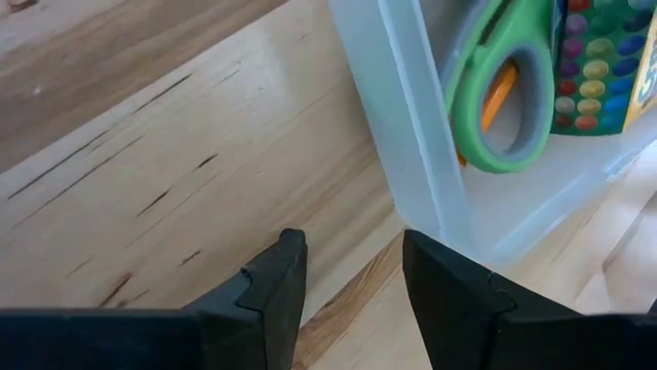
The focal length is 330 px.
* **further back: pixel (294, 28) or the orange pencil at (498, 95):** the orange pencil at (498, 95)
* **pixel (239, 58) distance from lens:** 0.09 meters
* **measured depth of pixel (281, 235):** 0.10 meters
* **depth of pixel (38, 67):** 0.07 meters
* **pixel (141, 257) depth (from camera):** 0.09 meters
